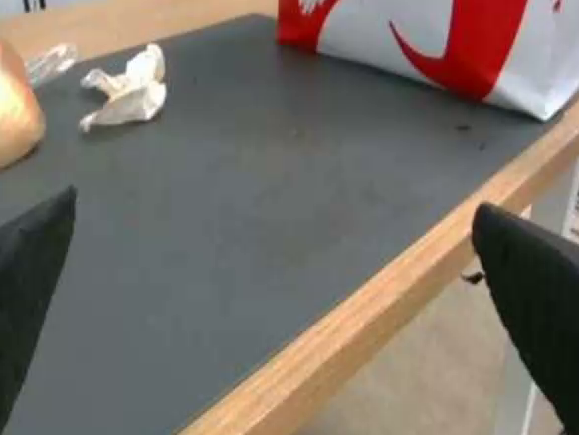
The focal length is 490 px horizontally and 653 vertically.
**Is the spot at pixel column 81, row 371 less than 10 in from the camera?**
yes

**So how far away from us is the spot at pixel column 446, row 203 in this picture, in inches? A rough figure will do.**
13

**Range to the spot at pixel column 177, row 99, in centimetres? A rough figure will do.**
44

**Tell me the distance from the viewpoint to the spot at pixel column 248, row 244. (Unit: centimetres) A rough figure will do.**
28

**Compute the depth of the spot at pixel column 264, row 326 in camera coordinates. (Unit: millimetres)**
233

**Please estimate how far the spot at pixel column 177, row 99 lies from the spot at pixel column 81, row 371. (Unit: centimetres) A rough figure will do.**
27

